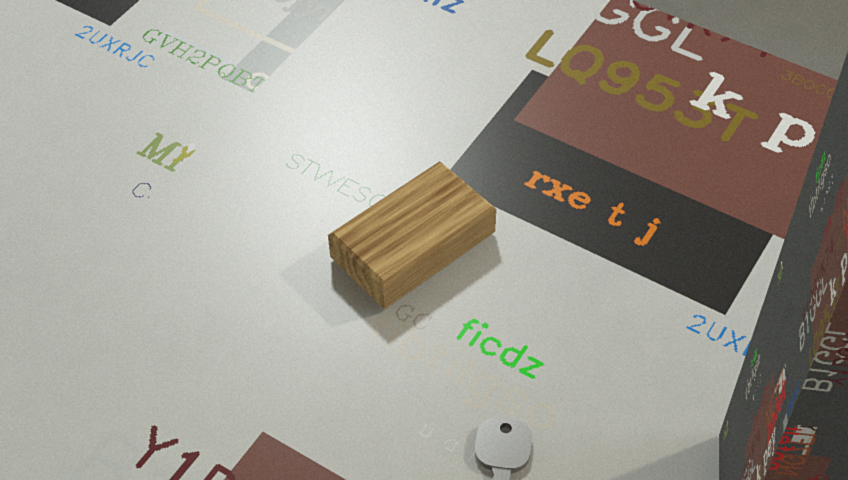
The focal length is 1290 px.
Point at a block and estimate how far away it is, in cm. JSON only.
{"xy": [412, 234], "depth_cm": 45.9}
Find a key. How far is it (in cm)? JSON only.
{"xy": [503, 446], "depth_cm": 42.0}
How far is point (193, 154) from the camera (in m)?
0.51
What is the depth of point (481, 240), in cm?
47.5
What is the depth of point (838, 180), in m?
0.28
